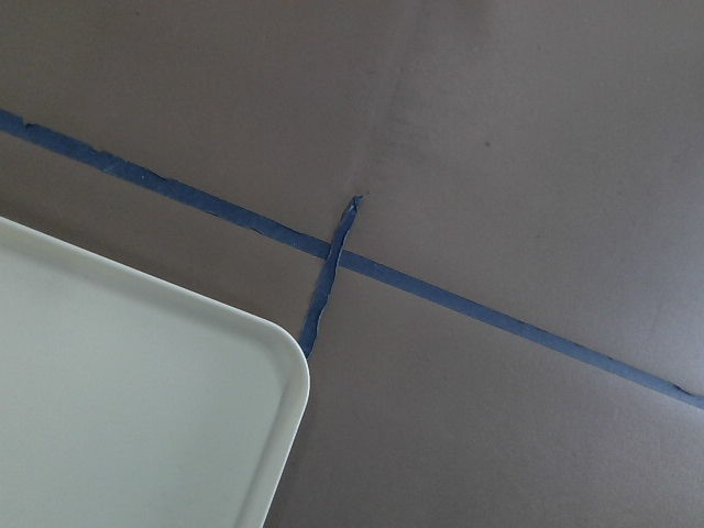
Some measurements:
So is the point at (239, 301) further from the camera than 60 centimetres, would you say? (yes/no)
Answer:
No
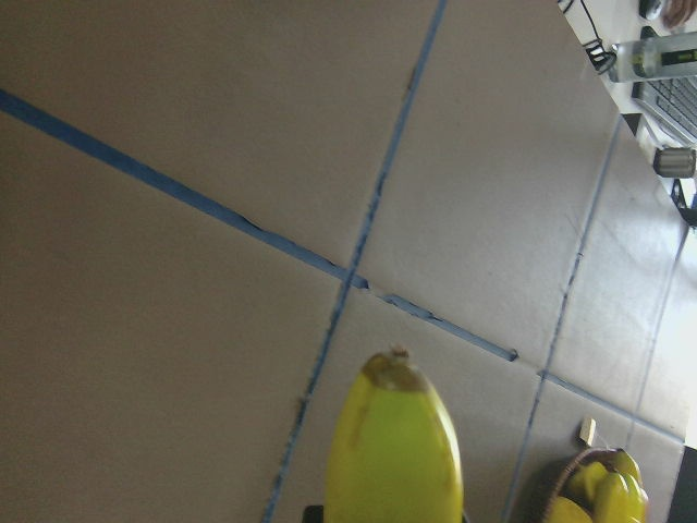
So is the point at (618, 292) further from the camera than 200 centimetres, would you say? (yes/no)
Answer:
No
